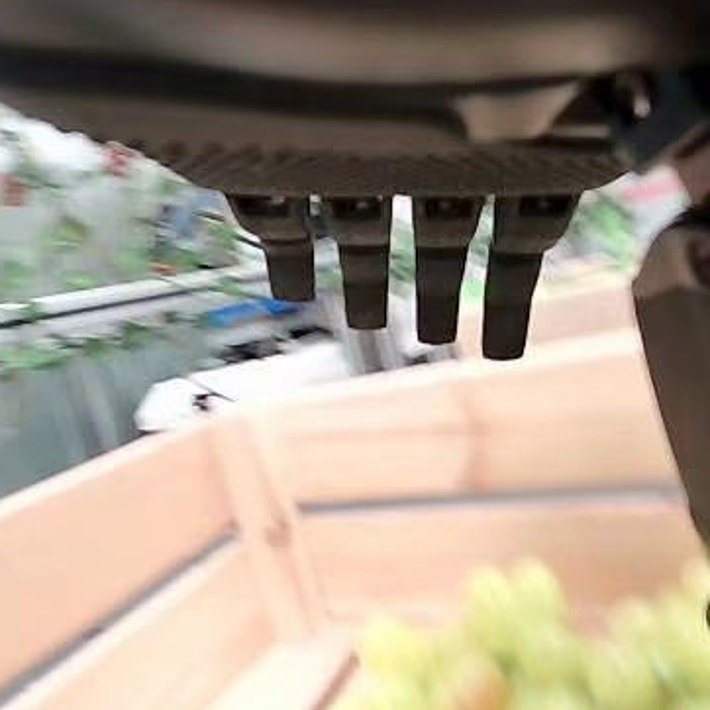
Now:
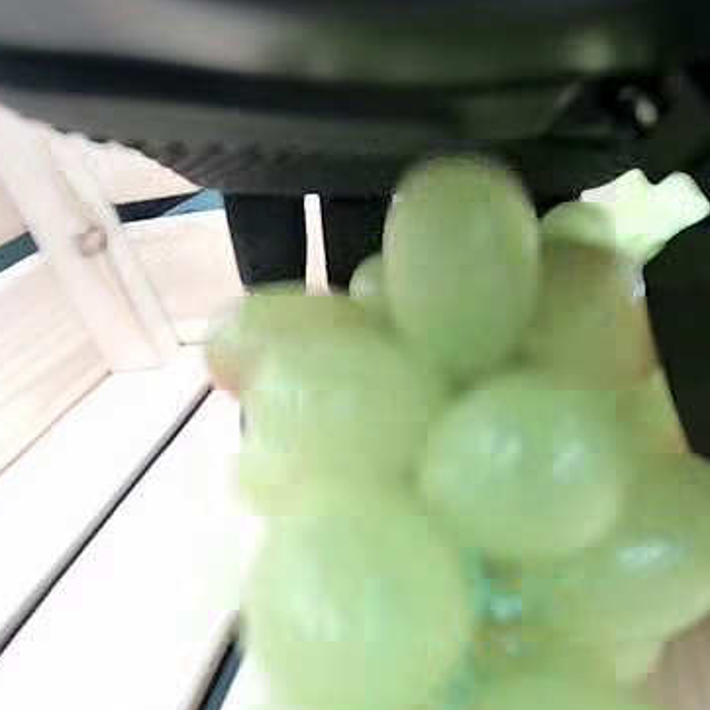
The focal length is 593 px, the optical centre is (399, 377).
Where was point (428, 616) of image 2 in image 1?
out of view
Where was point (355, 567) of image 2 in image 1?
out of view
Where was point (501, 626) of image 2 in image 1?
out of view
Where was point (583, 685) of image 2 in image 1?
out of view
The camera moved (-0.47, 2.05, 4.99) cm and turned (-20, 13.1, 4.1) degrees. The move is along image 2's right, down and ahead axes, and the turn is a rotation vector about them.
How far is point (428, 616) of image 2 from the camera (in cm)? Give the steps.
In image 1: out of view, so can't triangulate
Depth ≈ 6.6 cm
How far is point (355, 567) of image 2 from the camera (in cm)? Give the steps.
In image 1: out of view, so can't triangulate
Depth ≈ 6.8 cm
